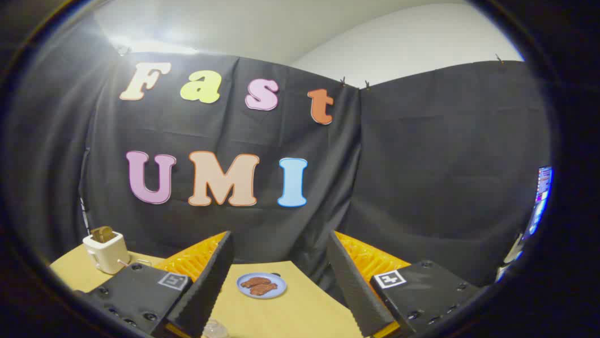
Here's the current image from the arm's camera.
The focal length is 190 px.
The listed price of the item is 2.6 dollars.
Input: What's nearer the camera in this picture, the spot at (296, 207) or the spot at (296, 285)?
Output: the spot at (296, 285)
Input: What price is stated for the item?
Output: The stated price is 2.6 dollars.
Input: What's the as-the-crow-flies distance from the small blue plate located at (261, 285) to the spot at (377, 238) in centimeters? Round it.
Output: 61 centimetres
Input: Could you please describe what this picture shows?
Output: The picture shows a fisheye view of a two-fingered gripper in front of a table holding a plate of brown food and a white toaster, with colourful letters reading "Fast UMI" on a black curtain behind.
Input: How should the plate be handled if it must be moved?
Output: The plate should be gripped gently by its rim and kept level so that the food on it does not slide off.
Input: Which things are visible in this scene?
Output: Visible are a table, a plate with brown food, a white toaster, a black curtain, colourful letters and a pair of gripper fingers.
